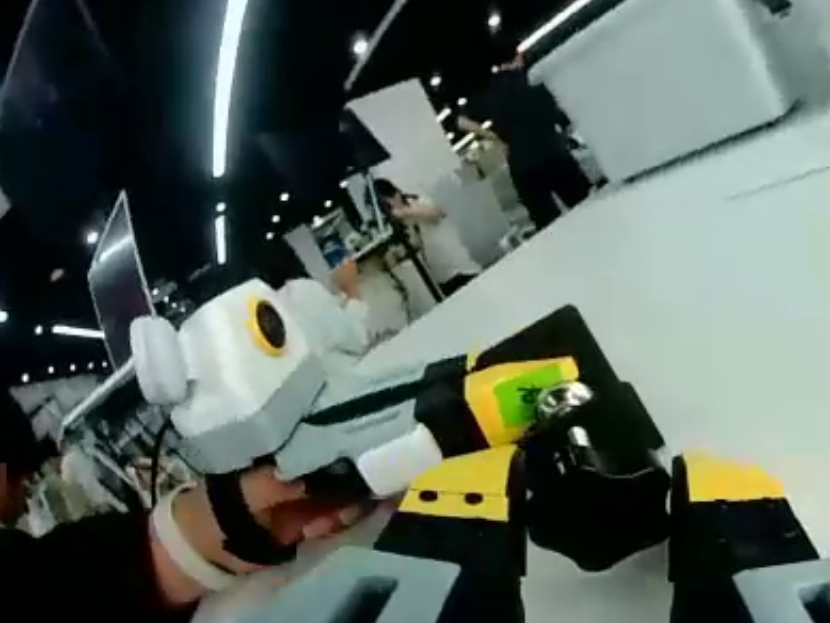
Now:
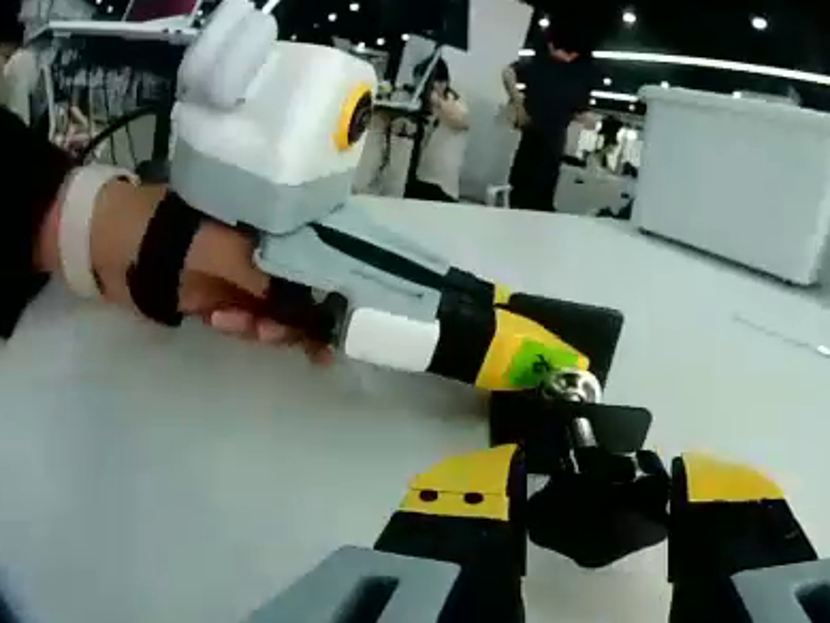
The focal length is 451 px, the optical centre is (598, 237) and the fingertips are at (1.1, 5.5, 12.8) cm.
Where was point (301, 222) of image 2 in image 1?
[292, 426]
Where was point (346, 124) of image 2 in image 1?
[262, 337]
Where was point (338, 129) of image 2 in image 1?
[258, 345]
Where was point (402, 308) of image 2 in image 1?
[391, 433]
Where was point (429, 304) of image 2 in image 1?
[407, 415]
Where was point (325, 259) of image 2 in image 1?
[323, 438]
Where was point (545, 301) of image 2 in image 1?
[507, 341]
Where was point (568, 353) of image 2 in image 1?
[548, 366]
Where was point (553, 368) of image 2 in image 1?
[540, 390]
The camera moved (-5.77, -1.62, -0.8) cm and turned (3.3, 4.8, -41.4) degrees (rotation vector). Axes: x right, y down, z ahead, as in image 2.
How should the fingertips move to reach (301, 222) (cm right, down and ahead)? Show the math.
Same point in image 1: (292, 426)
Lens distortion: too large to triangulate
Depth by eye ≈ 13.9 cm
Right of the camera ≈ -10.9 cm
Down from the camera ≈ -0.5 cm
Offset = (right, down, depth) − fingertips = (-10.9, -0.5, 13.9) − (1.1, 5.5, 12.8) = (-12.0, -6.0, 1.1) cm
Between the fingers? no
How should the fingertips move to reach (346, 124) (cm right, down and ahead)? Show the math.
Same point in image 1: (262, 337)
Lens distortion: too large to triangulate
Depth by eye ≈ 14.8 cm
Right of the camera ≈ -9.6 cm
Down from the camera ≈ -4.3 cm
Offset = (right, down, depth) − fingertips = (-9.6, -4.3, 14.8) − (1.1, 5.5, 12.8) = (-10.7, -9.8, 2.0) cm
Between the fingers? no
